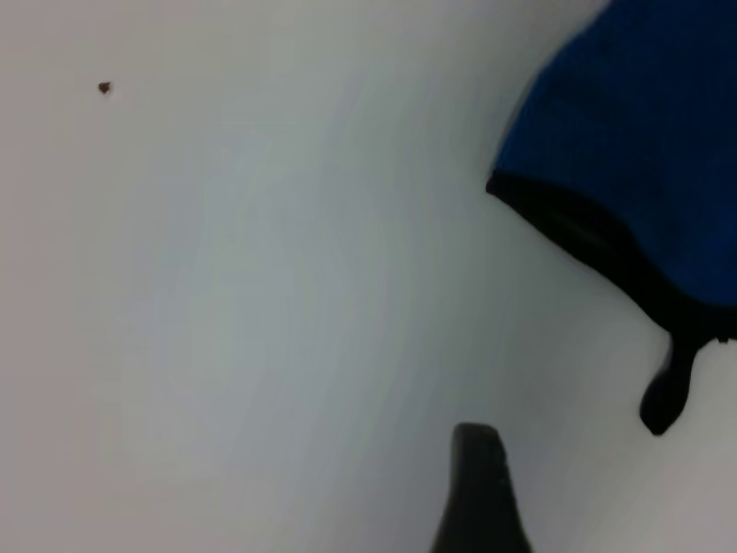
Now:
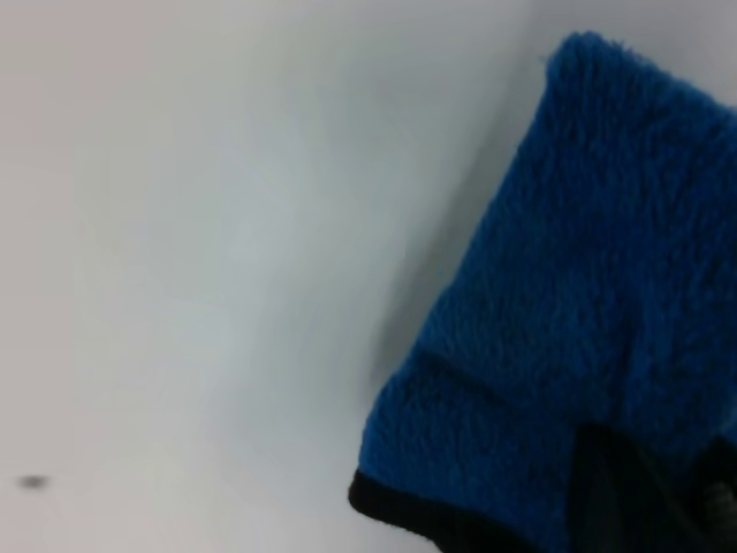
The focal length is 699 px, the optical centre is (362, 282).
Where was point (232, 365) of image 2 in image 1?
[237, 21]
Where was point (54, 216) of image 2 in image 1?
out of view
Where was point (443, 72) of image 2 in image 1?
out of view
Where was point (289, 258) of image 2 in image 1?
out of view
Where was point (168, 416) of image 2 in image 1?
[193, 60]
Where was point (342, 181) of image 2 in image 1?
out of view
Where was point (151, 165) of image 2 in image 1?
out of view
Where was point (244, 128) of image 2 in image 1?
out of view
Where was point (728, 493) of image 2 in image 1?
on the gripper
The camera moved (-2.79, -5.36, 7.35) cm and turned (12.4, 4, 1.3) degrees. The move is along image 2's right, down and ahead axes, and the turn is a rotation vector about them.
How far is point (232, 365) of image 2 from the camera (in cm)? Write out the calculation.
Match in image 1: (237, 21)
Lens distortion: small
Without the rotation = (237, 21) rotated by (-12.4, -4, -1.3) degrees = (190, 184)
Disparity in y = 184 - 365 = -181 px
Pixels from centre = 184 - 282 = -98 px
Depth = (focal length · move down - pixels from centre · move ahead) / disparity = (699 · (-5.36) - (-98) · 7.35) / (-181) = (-3746.64 - (-720.3)) / (-181) = -3026.34 / (-181) = 16.7 cm
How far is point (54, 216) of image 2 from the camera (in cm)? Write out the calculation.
Match in image 1: out of view, so can't triangulate
Depth by eye ≈ 15.9 cm
